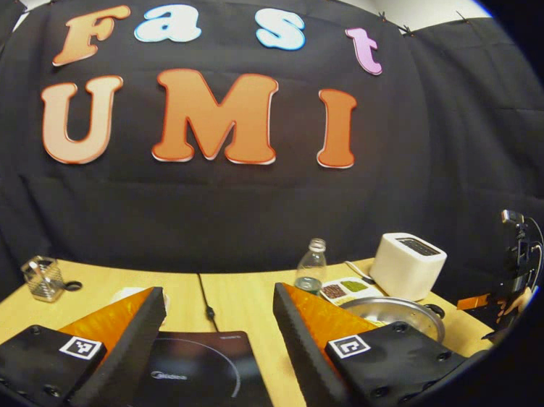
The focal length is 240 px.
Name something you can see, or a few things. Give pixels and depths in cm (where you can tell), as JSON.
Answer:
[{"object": "induction cooktop", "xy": [193, 377]}, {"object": "pot", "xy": [395, 313]}, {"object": "table", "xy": [243, 298], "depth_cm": 58.4}, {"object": "wire holder", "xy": [42, 279]}]

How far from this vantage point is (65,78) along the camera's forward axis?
41.3cm

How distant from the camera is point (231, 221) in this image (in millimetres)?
663

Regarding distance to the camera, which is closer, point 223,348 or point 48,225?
point 223,348

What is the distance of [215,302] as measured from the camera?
0.546m

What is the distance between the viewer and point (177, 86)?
527 millimetres

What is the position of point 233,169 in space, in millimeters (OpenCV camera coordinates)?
(-105, -107, 628)

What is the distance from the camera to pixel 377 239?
895 mm

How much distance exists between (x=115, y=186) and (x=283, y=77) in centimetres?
63.1

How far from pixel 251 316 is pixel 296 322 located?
1.596ft

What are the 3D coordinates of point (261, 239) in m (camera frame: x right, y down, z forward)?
(-0.030, 0.126, 0.706)

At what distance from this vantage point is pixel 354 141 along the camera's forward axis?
2.428 feet

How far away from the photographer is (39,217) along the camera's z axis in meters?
0.510

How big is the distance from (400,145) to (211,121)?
29.69 inches

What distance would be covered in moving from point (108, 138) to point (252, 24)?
65.1cm

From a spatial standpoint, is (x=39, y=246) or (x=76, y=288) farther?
(x=39, y=246)

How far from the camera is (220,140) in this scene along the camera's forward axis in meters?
0.599
